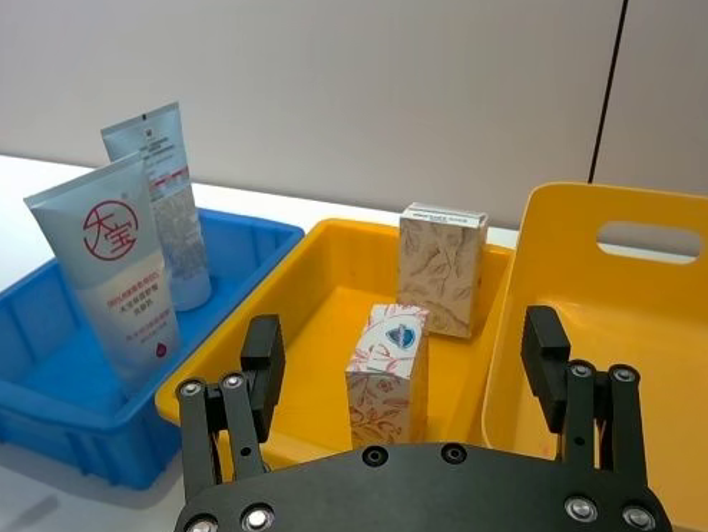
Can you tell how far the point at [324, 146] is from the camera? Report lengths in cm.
60.4
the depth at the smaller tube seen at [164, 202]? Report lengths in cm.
41.6
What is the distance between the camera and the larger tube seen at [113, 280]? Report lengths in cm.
34.8
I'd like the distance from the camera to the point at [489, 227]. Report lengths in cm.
58.8
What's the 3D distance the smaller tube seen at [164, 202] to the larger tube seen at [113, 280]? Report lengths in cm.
8.7
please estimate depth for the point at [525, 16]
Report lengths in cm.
46.0
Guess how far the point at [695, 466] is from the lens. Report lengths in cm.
33.7
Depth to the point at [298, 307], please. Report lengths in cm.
44.6
